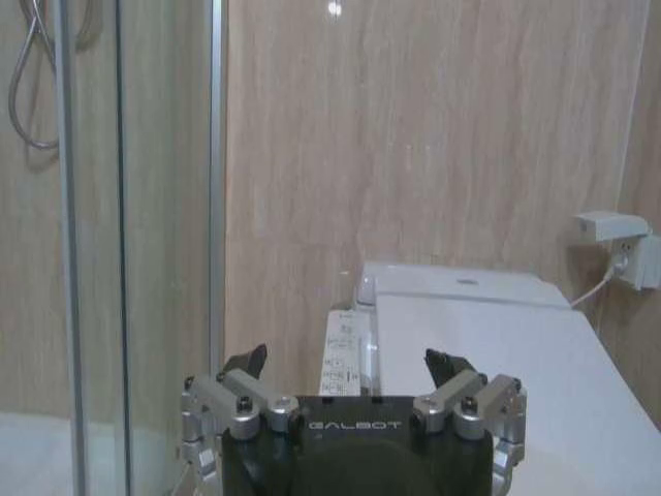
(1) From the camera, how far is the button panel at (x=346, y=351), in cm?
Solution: 59.8 cm
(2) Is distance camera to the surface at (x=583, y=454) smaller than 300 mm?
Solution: No
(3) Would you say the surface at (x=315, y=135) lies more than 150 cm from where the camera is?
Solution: No
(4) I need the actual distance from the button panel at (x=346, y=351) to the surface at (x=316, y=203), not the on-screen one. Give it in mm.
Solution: 390 mm
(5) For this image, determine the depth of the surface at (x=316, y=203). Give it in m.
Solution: 0.904 m
